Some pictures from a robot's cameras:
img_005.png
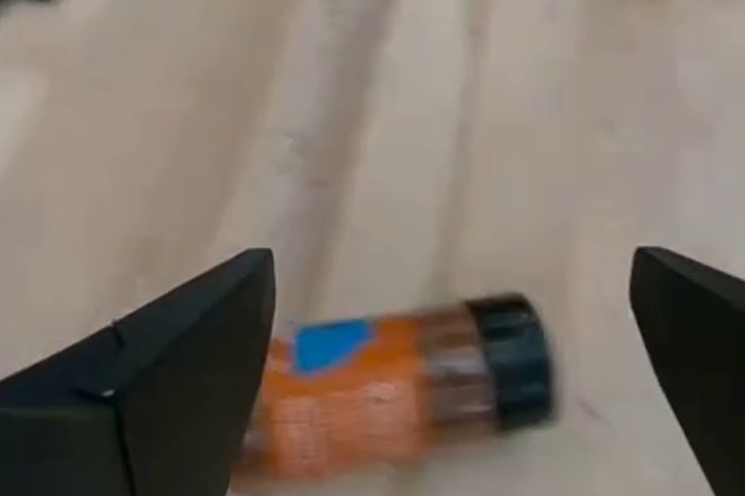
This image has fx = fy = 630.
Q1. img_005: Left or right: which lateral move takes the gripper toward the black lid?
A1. right

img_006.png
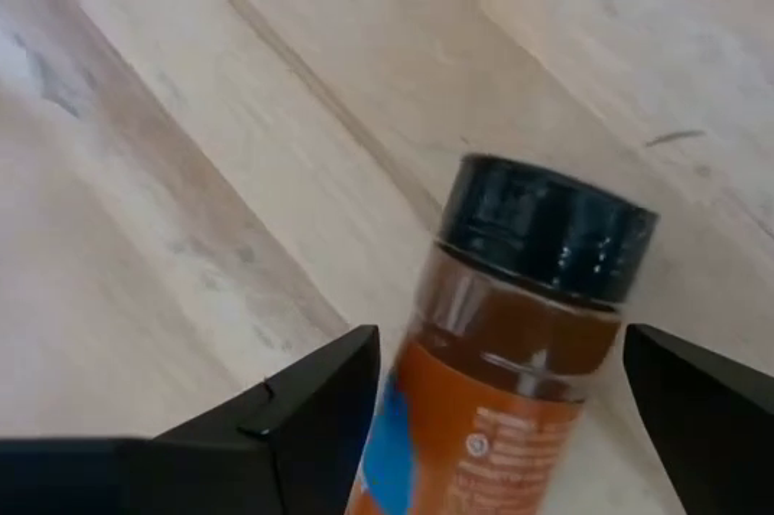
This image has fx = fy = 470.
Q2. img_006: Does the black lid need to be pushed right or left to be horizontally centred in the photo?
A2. left

